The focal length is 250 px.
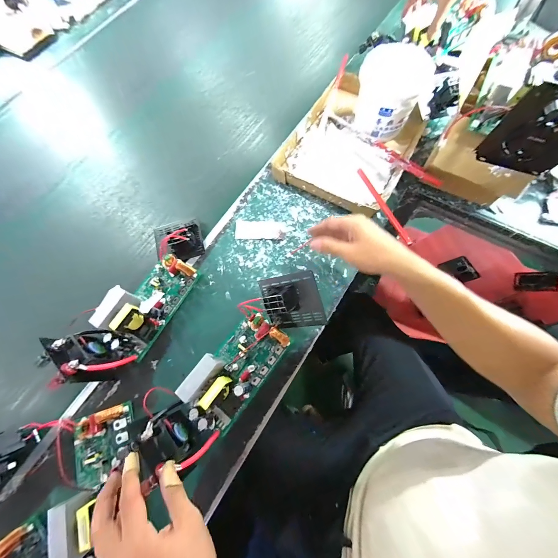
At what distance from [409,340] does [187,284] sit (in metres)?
0.621

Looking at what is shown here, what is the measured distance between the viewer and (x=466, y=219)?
1.614 feet

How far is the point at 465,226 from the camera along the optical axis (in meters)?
0.503

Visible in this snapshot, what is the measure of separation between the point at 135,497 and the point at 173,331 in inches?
9.32

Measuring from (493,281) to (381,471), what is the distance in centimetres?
80.5

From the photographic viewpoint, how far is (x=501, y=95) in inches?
13.18

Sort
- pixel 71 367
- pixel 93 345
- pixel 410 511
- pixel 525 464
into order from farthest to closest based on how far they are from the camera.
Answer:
pixel 93 345, pixel 71 367, pixel 410 511, pixel 525 464

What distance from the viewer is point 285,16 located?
40.53 inches

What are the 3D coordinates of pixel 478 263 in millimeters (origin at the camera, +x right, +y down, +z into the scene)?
(695, -53, 862)

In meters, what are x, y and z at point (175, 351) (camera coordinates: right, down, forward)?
(-0.180, 0.125, 0.429)

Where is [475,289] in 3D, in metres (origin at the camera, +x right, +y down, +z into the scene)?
(0.726, 0.039, 0.912)

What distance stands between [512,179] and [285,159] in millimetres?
395

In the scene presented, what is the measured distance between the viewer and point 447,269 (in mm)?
916

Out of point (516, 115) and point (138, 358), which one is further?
point (138, 358)

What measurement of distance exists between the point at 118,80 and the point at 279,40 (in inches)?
29.84

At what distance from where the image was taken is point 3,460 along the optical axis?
1.194 ft

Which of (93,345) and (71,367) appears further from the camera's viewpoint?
(93,345)

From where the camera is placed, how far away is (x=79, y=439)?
15.12 inches

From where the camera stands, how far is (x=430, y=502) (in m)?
0.279

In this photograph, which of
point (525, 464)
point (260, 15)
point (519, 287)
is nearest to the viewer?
point (525, 464)

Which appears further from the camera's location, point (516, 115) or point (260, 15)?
point (260, 15)

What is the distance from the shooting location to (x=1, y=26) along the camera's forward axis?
805mm

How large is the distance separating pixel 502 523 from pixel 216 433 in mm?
337
